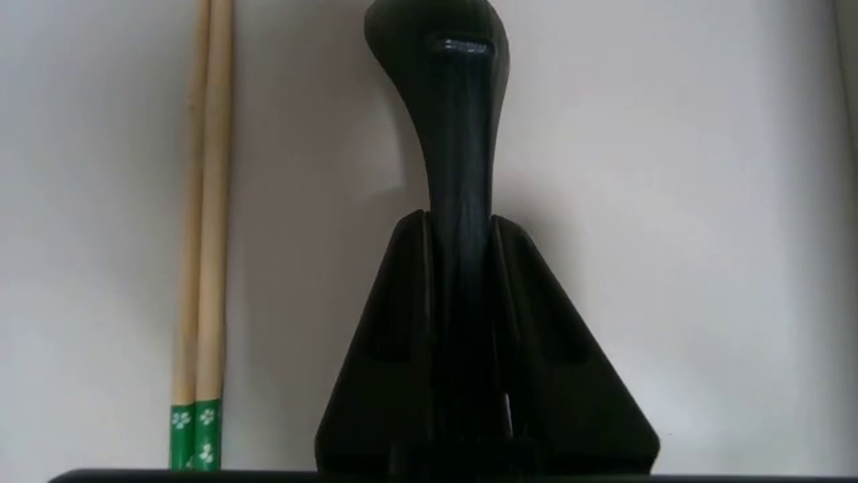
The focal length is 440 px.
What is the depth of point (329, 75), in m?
0.153
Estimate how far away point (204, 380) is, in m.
0.139
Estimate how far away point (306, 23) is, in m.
0.153
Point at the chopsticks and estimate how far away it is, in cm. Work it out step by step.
Location: (203, 213)
Endpoints: (186, 234), (227, 235)
Size in pixels = √((227 − 186)² + (235 − 234)²) = 41 px
True size ≈ 1.3 cm
Depth = focal length × true size ÷ size in pixels = 440 × 1.3 ÷ 41 = 14.0 cm
